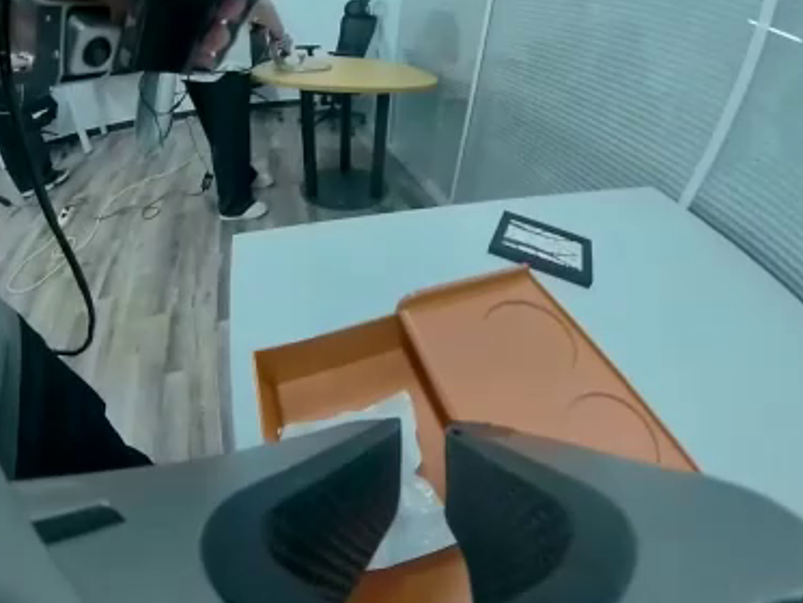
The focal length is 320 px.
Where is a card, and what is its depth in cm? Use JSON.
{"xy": [543, 244], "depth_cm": 47.6}
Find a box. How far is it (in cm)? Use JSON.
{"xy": [315, 358], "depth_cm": 26.7}
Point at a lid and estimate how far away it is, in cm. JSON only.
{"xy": [537, 358], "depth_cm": 24.5}
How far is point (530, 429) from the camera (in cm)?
19.8
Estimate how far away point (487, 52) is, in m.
1.32
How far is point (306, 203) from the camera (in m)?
1.92
